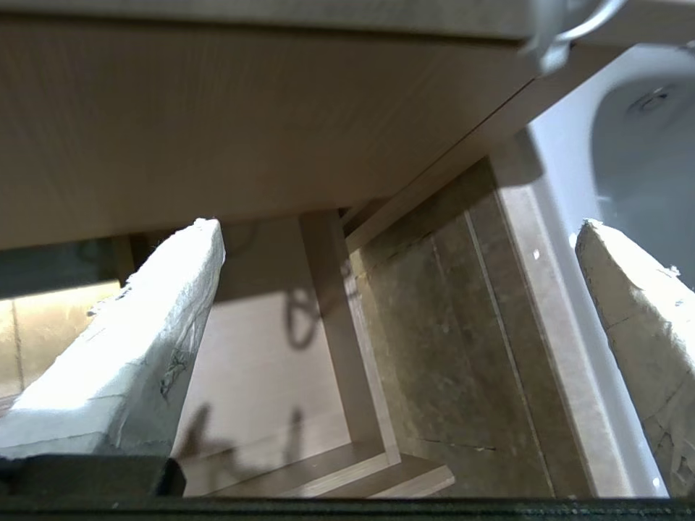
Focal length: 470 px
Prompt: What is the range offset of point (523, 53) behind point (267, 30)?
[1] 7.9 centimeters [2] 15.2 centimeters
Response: [1]

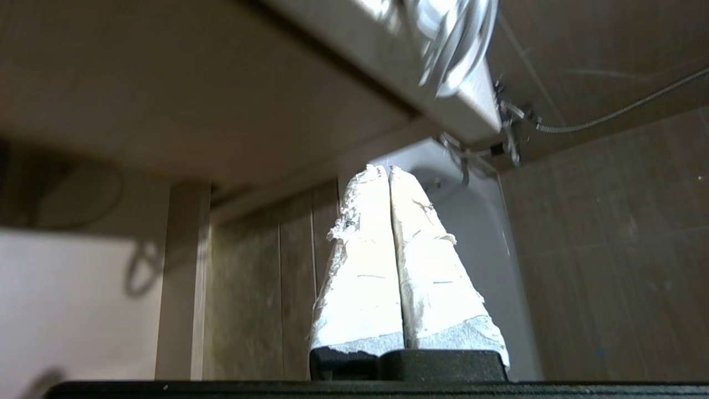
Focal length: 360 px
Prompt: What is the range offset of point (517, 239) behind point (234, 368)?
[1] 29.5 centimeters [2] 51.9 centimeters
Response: [2]

